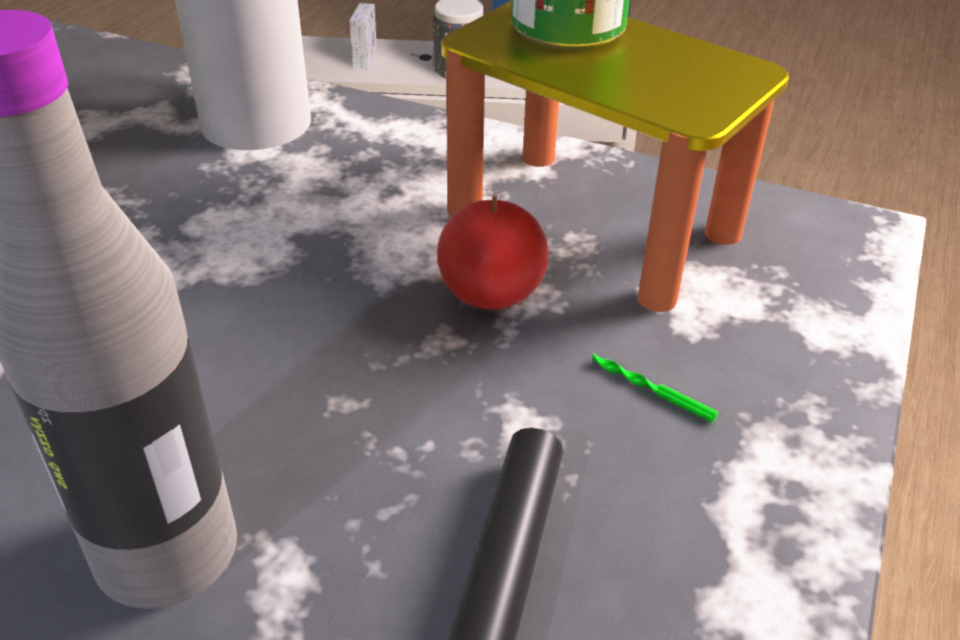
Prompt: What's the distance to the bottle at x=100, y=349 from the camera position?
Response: ~29.7cm

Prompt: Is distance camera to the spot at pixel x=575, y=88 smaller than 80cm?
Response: yep

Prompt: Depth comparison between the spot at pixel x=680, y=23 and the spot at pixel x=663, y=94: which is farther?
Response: the spot at pixel x=680, y=23

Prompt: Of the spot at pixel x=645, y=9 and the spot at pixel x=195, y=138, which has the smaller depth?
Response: the spot at pixel x=195, y=138

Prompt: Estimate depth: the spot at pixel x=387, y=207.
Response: ~60.3cm

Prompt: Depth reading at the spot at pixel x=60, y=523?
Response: ~41.6cm

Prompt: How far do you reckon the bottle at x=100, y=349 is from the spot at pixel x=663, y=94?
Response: ~31.1cm

